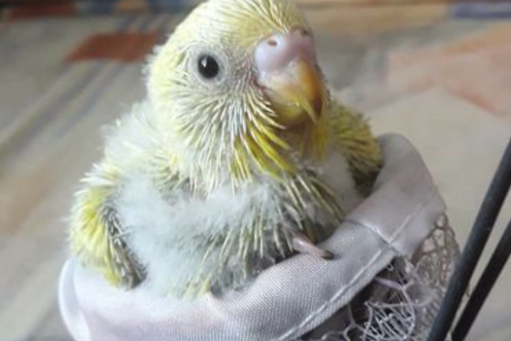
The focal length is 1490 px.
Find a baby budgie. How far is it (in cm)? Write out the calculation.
Position in the image: (222, 156)
Edges: (117, 285), (312, 38)
Span in the image = sqrt((312 - 117)^2 + (285 - 38)^2) = 315 px
Real span: about 8.0 cm
Distance from the camera = focal length * real span / span in the image = 1490 * 8.0 / 315 = 37.8 cm
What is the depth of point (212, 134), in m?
0.37
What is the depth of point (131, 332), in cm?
38.5
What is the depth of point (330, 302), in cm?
37.1
